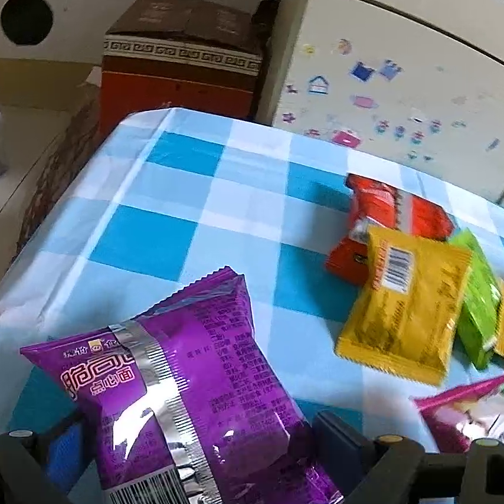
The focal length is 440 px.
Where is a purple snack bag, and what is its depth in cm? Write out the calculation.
Location: (202, 438)
Edges: (98, 468), (281, 386)
Span in the image = √((281 − 98)² + (468 − 386)²) = 201 px
True span ≈ 6.1 cm
Depth = focal length × true span / span in the image = 440 × 6.1 / 201 = 13.4 cm
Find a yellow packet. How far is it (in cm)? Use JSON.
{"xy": [402, 323], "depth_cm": 22.4}
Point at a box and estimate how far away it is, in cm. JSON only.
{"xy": [172, 52], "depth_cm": 49.5}
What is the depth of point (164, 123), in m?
0.363
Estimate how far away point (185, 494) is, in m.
0.120
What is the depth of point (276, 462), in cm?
12.8
